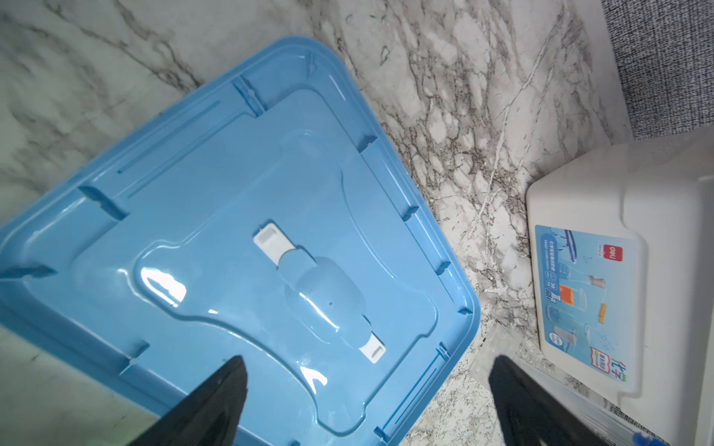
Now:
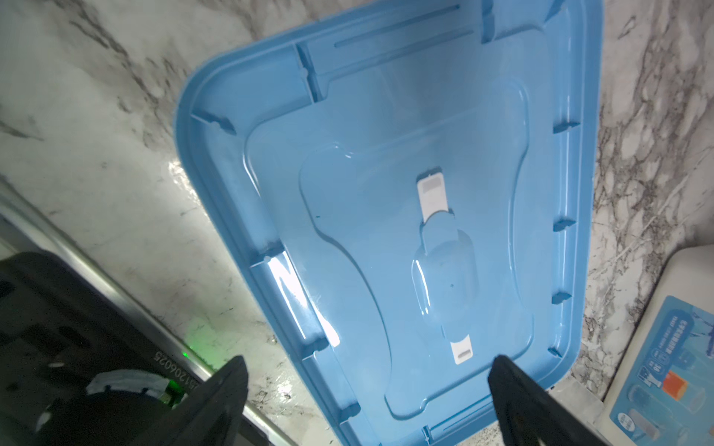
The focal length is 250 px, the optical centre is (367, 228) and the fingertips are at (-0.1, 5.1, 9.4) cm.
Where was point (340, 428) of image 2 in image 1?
out of view
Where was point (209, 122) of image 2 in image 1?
[20, 277]
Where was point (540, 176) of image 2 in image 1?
[367, 186]
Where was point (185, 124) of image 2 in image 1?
out of view
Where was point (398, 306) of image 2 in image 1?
[293, 341]
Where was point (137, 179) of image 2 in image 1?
out of view
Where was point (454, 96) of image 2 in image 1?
[252, 163]
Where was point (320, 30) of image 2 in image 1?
[99, 167]
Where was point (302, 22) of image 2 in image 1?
[81, 165]
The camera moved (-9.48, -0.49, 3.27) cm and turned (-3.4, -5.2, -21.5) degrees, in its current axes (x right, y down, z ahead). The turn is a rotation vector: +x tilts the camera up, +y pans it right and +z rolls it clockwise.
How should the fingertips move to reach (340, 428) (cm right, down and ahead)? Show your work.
In image 1: out of view, so can't triangulate
Estimated depth ≈ 20.5 cm
Right of the camera ≈ -2.3 cm
Down from the camera ≈ 15.4 cm
From the fingertips = (right, down, depth) - fingertips = (-2.3, 15.4, 20.5) - (-0.1, 5.1, 9.4) = (-2.2, 10.3, 11.1) cm
Between the fingers? no
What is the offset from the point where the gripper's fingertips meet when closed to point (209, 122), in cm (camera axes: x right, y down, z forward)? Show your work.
In image 1: (20, 277)
Lens distortion: small
Without the rotation = (20, 277) rotated by (3.4, 5.2, 21.5) degrees = (85, 145)
Disparity in x = 85 - 209 = -124 px
Pixels from centre = 85 - 367 = -282 px
Depth = (focal length * move right - pixels from centre * move ahead) / disparity = (250 * (-9.48) - (-282) * 3.27) / (-124) = (-2370 - (-922.14)) / (-124) = -1447.86 / (-124) = 11.7 cm
Right of the camera ≈ -7.4 cm
Down from the camera ≈ -4.7 cm
From the fingertips = (right, down, depth) - fingertips = (-7.4, -4.7, 11.7) - (-0.1, 5.1, 9.4) = (-7.3, -9.8, 2.3) cm
Between the fingers? no
